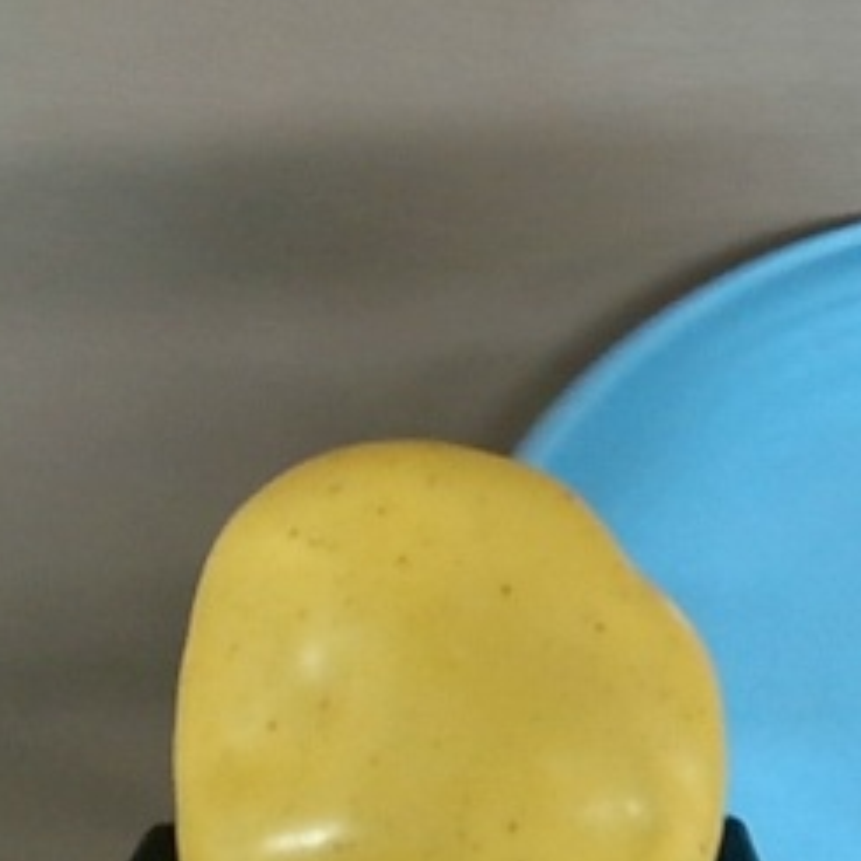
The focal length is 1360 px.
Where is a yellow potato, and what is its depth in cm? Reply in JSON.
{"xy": [446, 761], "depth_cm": 12.1}
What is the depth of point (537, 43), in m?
0.239
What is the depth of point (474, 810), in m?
0.120
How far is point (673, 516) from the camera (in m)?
0.241
